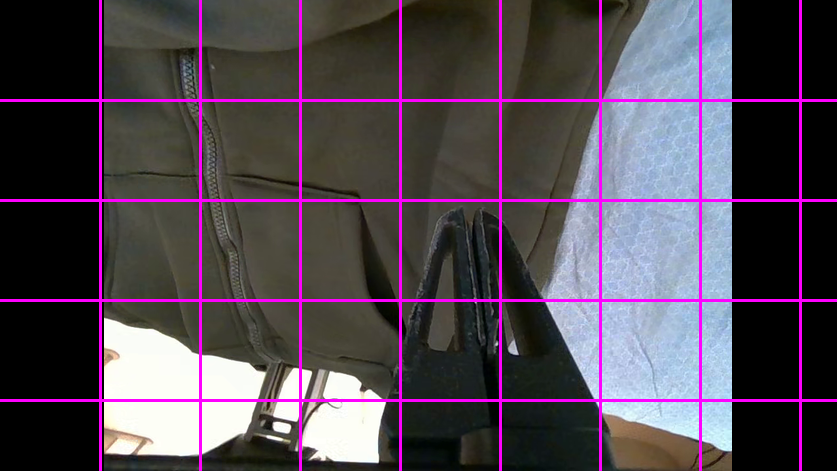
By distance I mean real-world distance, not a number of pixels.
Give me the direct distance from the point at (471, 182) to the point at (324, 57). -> 99 mm
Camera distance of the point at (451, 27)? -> 198 mm, roughly.
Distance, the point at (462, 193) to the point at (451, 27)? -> approx 81 mm
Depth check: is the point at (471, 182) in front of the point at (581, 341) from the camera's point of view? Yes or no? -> yes
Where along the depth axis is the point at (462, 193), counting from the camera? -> Maybe 226 mm.
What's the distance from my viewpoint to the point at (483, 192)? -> That's 222 mm.
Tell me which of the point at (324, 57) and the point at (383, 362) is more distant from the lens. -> The point at (383, 362), it's more distant.
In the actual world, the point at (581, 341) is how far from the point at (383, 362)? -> It comes to 139 mm.
